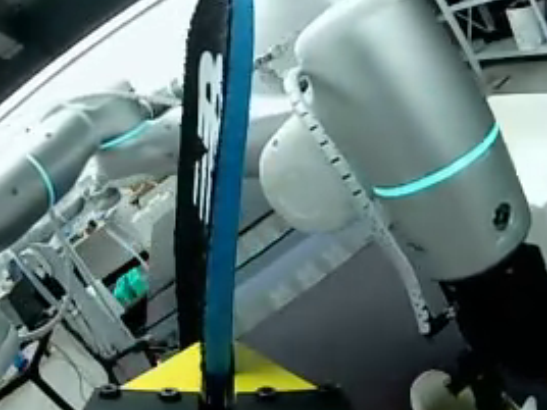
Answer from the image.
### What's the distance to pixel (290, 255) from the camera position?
about 1.1 m

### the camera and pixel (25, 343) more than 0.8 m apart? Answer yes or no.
yes

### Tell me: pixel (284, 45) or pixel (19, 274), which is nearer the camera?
pixel (19, 274)

